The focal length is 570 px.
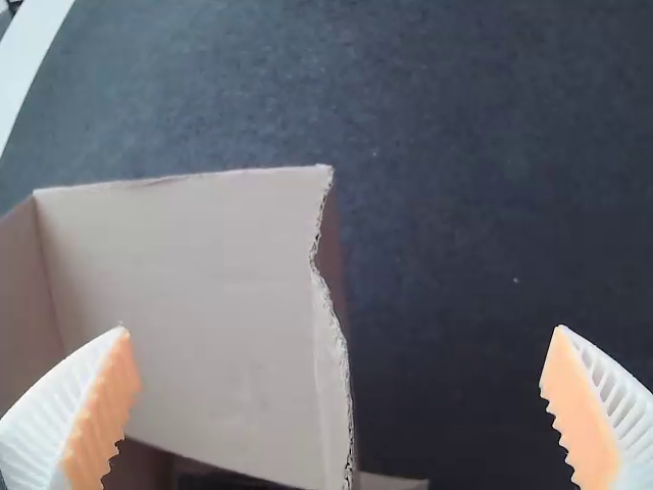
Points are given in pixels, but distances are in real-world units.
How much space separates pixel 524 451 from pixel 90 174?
414 millimetres

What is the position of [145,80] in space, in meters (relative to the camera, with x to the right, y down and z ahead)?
(-0.173, -0.163, 0.468)

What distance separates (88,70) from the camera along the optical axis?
1.712 feet

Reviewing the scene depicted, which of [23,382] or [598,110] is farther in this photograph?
[598,110]

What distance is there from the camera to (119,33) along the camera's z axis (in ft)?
1.707

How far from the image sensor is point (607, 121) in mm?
292

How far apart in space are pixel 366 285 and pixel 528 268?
0.305ft

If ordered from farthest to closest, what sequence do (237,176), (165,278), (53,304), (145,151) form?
(145,151), (53,304), (165,278), (237,176)

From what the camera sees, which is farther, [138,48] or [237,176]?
[138,48]

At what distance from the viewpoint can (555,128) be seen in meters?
0.305

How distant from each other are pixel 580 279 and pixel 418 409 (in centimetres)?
11.2

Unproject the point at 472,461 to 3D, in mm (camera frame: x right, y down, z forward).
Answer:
(72, 107, 267)

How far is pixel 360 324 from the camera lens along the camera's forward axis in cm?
31.6

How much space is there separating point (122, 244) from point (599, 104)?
27.6 cm

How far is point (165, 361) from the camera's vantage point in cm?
21.7

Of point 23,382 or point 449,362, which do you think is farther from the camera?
point 449,362

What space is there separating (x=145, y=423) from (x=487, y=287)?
0.189 meters

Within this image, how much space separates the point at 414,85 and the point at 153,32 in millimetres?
292

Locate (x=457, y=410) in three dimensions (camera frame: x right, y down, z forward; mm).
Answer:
(65, 81, 280)

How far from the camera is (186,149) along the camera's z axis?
0.415m

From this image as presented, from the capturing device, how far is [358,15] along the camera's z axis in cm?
39.1

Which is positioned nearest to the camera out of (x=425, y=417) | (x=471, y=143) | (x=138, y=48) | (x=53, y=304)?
(x=53, y=304)

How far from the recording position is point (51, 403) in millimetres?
95
